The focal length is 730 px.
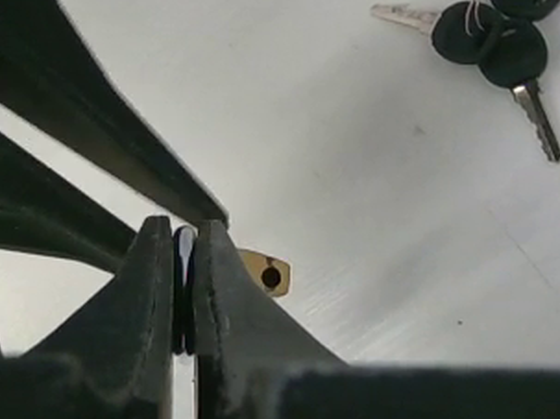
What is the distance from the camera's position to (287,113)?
1.117ft

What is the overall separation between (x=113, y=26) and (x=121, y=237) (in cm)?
27.7

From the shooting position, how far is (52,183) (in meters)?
0.141

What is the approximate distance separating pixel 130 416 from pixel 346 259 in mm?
268

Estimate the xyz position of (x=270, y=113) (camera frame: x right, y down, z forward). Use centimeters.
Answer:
(-0.5, -4.6, 34.4)

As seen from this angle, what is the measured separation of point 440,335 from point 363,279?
1.46 inches

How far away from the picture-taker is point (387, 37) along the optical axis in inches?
12.98

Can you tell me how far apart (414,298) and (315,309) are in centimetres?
4.2

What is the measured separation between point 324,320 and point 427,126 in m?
0.092

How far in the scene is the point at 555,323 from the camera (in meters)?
0.275

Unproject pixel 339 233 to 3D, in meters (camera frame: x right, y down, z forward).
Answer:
(0.024, 0.010, 0.316)

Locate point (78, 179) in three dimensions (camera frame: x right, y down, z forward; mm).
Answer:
(-109, -16, 383)

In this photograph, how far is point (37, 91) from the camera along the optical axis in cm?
14.0

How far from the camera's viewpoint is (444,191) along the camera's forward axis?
0.993 feet

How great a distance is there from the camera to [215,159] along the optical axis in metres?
0.350

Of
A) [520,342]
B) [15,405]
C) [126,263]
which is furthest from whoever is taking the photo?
[520,342]

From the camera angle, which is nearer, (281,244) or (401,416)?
(401,416)

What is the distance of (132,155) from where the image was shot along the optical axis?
15.0cm

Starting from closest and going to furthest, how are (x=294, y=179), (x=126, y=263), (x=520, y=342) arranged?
(x=126, y=263) → (x=520, y=342) → (x=294, y=179)

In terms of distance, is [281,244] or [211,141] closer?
[281,244]

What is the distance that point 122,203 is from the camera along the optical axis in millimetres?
366

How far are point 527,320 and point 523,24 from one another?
0.381 feet

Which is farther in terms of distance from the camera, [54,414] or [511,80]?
[511,80]
